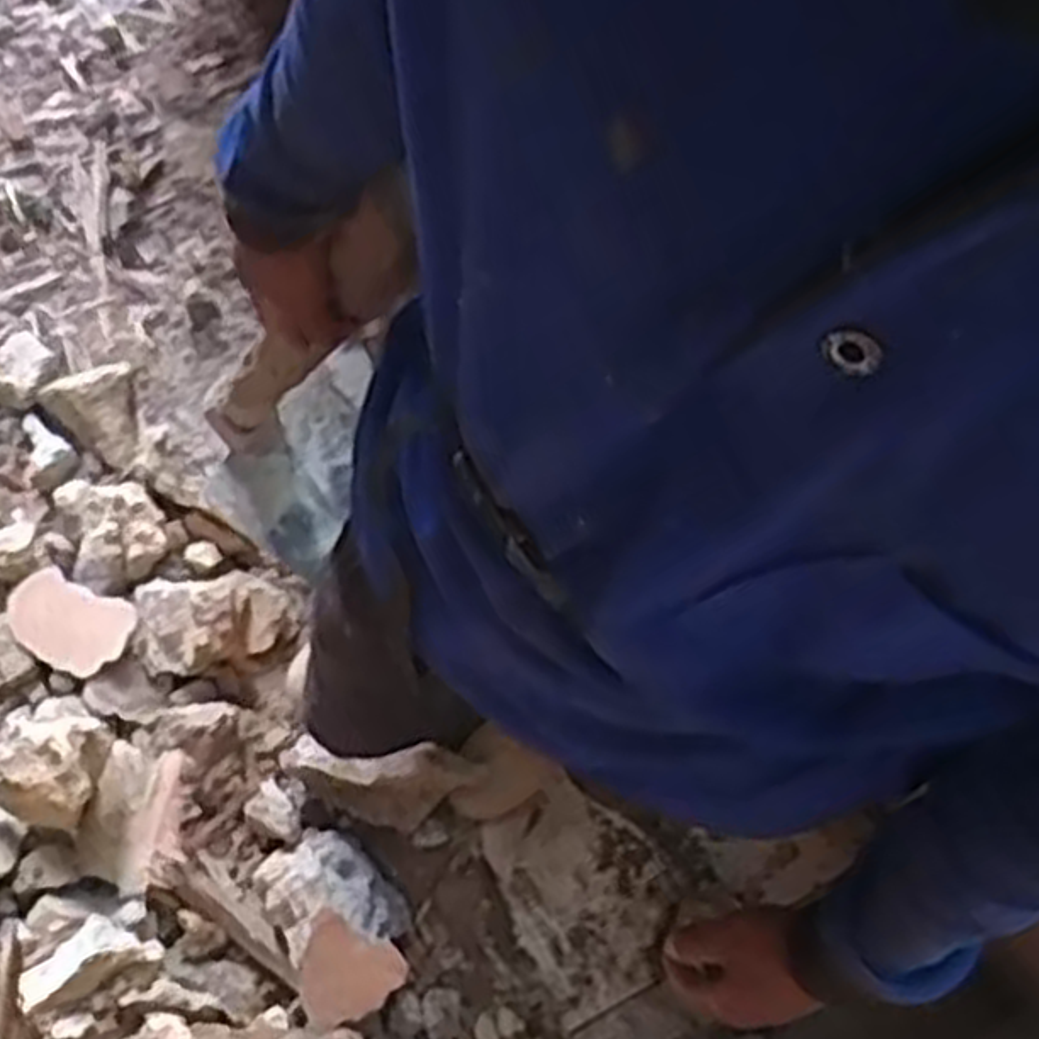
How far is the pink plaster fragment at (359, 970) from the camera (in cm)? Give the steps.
Edge pixels: (329, 909), (329, 1030)
Actual size ≈ 12.3 cm
Size in the image = 1030 - 909 = 121 px
Focal length ≈ 1260 px
Depth = focal length * actual size / size in the image = 1260 * 12.3 / 121 = 128.1 cm
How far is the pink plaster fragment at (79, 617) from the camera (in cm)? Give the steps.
Edge pixels: (8, 596), (125, 651)
Actual size ≈ 14.5 cm
Size in the image = sqrt((125 - 8)^2 + (651 - 596)^2) = 129 px
Depth = focal length * actual size / size in the image = 1260 * 14.5 / 129 = 141.6 cm
